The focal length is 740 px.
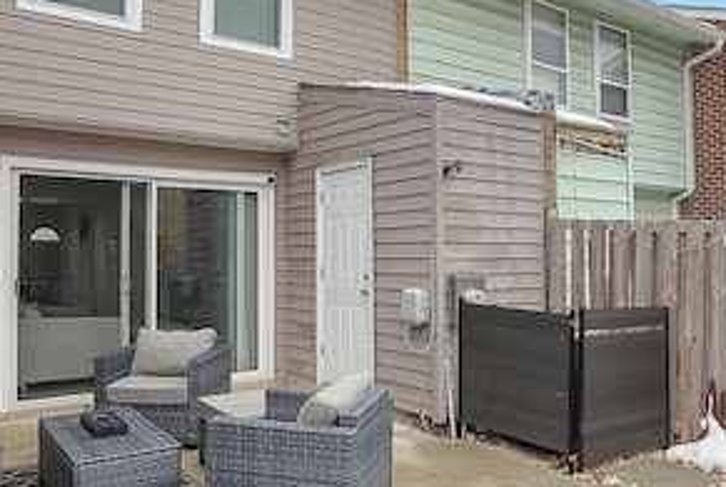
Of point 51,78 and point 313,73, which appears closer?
point 51,78

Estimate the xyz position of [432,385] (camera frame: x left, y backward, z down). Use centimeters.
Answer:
(-58, -597, 115)

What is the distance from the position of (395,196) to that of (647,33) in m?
6.94

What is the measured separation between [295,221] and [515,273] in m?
2.35

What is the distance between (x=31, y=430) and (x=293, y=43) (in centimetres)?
429

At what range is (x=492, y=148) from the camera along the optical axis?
629cm

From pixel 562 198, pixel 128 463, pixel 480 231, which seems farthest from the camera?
pixel 562 198

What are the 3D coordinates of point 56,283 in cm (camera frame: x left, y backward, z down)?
(261, -647, 34)

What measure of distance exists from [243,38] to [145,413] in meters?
3.75

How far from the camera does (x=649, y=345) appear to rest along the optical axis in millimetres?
5262

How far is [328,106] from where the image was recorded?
713cm

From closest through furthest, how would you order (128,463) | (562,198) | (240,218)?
1. (128,463)
2. (240,218)
3. (562,198)

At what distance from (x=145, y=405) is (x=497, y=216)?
3186 mm

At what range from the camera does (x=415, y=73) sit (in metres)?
8.58

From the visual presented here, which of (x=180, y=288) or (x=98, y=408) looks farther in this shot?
(x=180, y=288)

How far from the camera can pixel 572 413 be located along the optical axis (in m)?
4.91

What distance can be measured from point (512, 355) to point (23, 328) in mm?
4051

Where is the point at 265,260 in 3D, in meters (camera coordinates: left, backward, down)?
(0.97, -7.57, 0.18)

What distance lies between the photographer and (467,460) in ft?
16.8

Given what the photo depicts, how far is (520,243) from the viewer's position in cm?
643

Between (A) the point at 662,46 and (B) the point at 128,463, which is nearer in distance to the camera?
(B) the point at 128,463

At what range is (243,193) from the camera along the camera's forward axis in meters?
7.56

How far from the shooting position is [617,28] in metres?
10.7
